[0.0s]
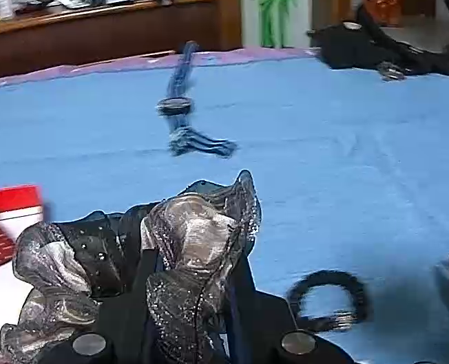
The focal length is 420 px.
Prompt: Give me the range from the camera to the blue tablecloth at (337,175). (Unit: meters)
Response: 0.387

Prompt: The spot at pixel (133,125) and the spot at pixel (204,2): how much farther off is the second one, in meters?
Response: 0.315

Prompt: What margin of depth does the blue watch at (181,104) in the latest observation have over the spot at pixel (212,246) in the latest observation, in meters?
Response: 0.399

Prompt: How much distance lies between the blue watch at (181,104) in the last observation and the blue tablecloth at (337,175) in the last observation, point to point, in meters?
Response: 0.219

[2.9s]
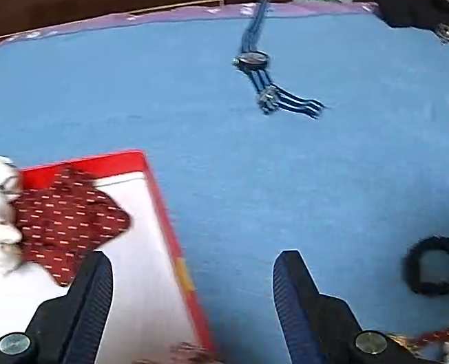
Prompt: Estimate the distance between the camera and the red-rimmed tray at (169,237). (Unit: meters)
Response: 0.265

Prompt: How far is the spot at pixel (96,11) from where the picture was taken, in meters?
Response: 0.748

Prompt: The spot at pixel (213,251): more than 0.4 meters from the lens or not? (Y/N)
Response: N

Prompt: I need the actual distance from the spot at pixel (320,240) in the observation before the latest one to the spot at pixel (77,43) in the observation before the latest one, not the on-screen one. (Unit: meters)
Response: 0.667

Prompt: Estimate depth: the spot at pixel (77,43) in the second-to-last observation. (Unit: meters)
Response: 0.773

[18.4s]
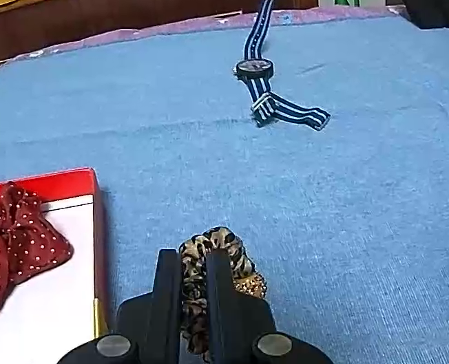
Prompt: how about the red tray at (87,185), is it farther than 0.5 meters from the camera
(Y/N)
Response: N

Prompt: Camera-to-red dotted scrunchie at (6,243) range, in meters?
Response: 0.211

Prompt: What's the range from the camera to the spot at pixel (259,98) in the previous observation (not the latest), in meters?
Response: 0.423

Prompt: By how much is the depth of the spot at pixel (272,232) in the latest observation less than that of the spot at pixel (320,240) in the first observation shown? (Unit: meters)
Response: 0.058

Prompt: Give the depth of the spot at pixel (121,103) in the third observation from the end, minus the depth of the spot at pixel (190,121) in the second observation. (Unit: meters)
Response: 0.129

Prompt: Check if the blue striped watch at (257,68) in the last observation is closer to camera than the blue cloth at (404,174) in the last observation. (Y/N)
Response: N

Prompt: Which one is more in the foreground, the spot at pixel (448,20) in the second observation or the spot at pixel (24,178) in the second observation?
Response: spot at pixel (24,178) in the second observation

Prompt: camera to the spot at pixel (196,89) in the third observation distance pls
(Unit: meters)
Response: 0.427

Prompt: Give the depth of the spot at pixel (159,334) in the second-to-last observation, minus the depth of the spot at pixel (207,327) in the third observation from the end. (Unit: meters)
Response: 0.137

